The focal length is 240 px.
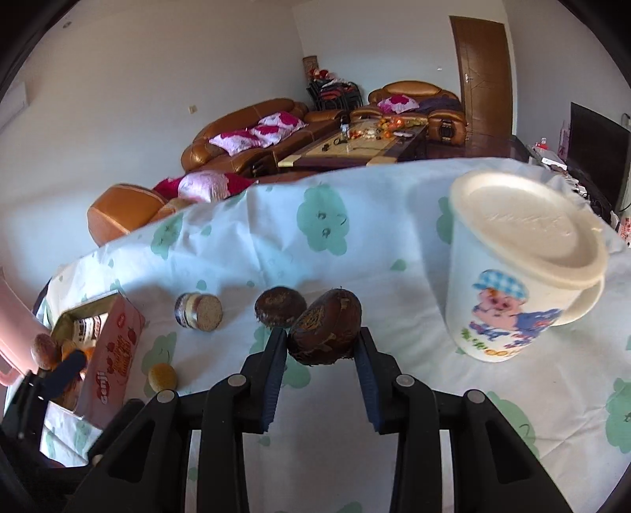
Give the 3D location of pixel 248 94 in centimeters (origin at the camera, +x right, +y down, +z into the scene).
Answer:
(-95.1, -240.1, 253.5)

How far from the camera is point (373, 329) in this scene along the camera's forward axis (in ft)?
0.556

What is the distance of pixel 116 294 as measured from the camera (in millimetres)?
197

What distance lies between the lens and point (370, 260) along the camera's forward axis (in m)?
0.205

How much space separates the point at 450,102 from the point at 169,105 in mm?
3413

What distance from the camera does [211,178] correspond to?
3.963ft

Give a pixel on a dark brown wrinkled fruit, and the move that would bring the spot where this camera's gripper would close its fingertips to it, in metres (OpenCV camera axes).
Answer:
(325, 327), offset (0.002, -0.012, -0.023)

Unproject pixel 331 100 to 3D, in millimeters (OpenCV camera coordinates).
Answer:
(196, -2665, 3083)

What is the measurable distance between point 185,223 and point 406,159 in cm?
149.6

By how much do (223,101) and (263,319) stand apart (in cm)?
323.8

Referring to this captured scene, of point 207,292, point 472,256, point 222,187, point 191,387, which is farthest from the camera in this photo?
point 222,187

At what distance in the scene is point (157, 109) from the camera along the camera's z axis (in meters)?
1.678

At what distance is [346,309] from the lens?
0.365ft

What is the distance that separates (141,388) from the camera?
16.2 cm

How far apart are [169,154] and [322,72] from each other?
2.787 m

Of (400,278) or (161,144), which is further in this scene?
(161,144)

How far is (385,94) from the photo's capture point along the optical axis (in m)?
2.806

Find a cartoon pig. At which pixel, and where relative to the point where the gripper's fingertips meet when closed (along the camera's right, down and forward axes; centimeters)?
(503, 311), offset (8.7, -1.7, -4.0)

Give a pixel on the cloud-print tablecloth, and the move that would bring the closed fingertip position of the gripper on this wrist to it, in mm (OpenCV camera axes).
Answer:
[355,244], offset (31, -60, 78)

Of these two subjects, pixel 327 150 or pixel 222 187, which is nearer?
pixel 222 187
